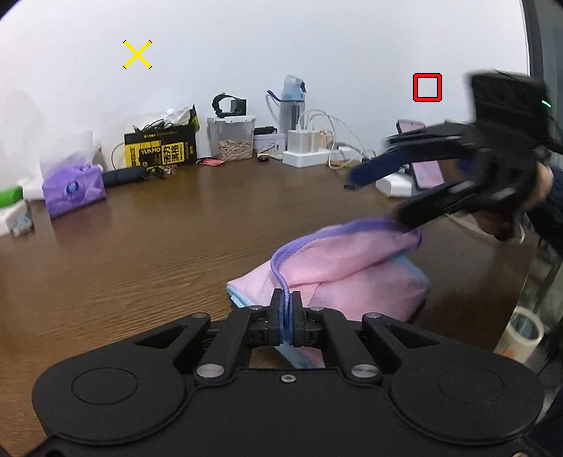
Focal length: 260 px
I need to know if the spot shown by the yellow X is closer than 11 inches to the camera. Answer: No.
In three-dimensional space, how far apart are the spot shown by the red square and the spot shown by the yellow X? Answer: Around 49.5 inches, point to point.
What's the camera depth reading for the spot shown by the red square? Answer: It's about 40.9 inches away.
